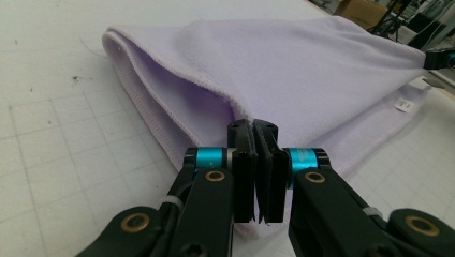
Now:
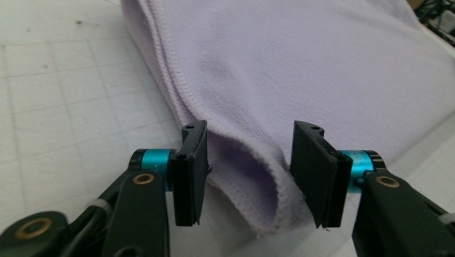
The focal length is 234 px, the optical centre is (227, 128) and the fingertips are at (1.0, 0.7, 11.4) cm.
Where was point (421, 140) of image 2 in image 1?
[380, 153]
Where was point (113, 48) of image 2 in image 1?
[107, 99]
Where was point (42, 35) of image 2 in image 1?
[44, 93]
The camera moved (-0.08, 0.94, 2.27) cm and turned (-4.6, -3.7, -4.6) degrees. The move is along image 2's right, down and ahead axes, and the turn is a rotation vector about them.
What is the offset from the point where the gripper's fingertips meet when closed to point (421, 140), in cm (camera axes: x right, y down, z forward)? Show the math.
Same point in image 1: (380, 153)
Lens distortion: small
With the camera's turn undone = (380, 153) rotated by (4.6, 3.7, 4.6) degrees = (399, 148)
Shift in x = 399 − 421 = -22 px
Pixels from centre = 399 − 227 = 172 px
Depth = (focal length × move right − pixels from centre × move ahead) ÷ shift = (234 × (-0.08) − 172 × 2.27) ÷ (-22) = (-18.72 − 390.44) ÷ (-22) = -409.16 ÷ (-22) = 18.6 cm
Right of the camera ≈ 15.6 cm
Down from the camera ≈ 1.0 cm
Offset = (right, down, depth) − fingertips = (15.6, 1.0, 18.6) − (1.0, 0.7, 11.4) = (14.6, 0.3, 7.2) cm
Would the fingertips close on that exact spot? no
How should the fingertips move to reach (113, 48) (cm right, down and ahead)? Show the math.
Same point in image 1: (107, 99)
Lens distortion: small
With the camera's turn undone = (107, 99) rotated by (4.6, 3.7, 4.6) degrees = (127, 72)
Shift in y = 72 − 48 = 24 px
Pixels from centre = 72 − 128 = -56 px
Depth = (focal length × move down − pixels from centre × move ahead) ÷ shift = (234 × 0.94 − (-56) × 2.27) ÷ 24 = (219.96 − (-127.12)) ÷ 24 = 347.08 ÷ 24 = 14.5 cm
Right of the camera = (x − centre x) × depth ÷ focal length = (113 − 227) × 14.5 ÷ 234 = -7.1 cm
Down from the camera = (y − centre y) × depth ÷ focal length = (48 − 128) × 14.5 ÷ 234 = -5.0 cm
Offset = (right, down, depth) − fingertips = (-7.1, -5.0, 14.5) − (1.0, 0.7, 11.4) = (-8.1, -5.7, 3.1) cm
Would the fingertips close on that exact spot? no
